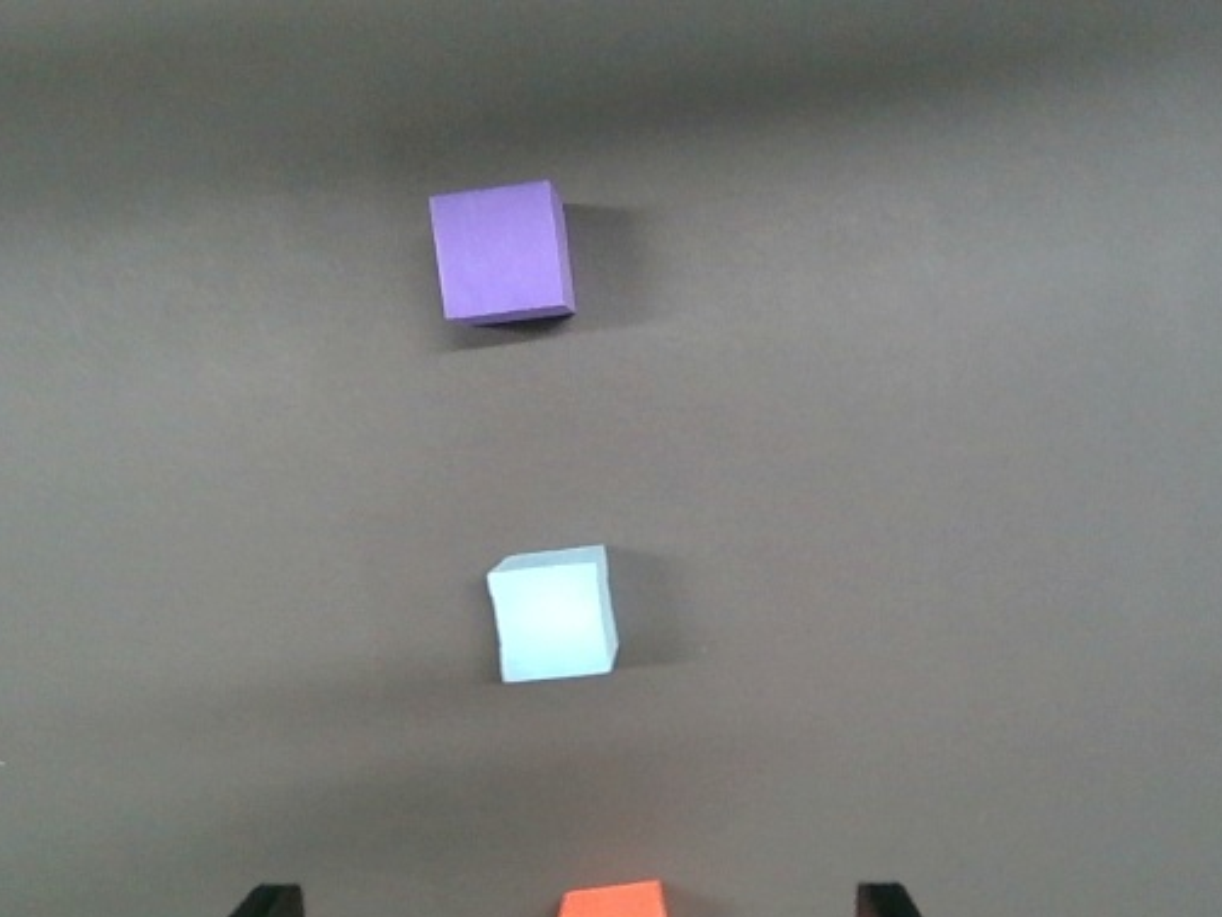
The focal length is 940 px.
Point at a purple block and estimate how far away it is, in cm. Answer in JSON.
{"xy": [503, 253], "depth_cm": 46.5}
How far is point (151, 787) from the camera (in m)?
0.604
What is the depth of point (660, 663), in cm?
57.1
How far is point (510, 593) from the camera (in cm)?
50.3
